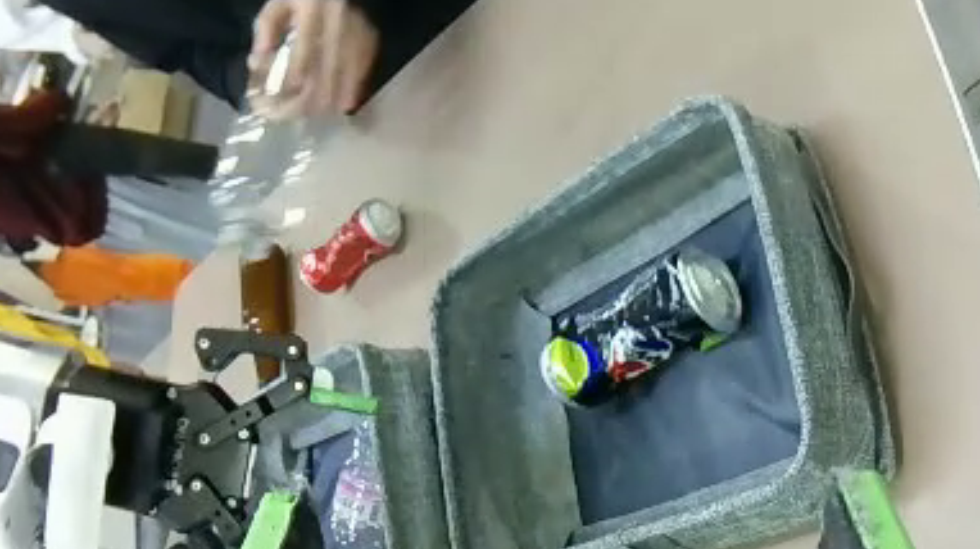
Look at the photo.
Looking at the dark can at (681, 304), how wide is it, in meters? I'd put it at 0.048 m.
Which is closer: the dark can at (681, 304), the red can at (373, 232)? I'd say the dark can.
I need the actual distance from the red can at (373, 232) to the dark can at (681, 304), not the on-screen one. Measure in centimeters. Around 40.7 cm, point to point.
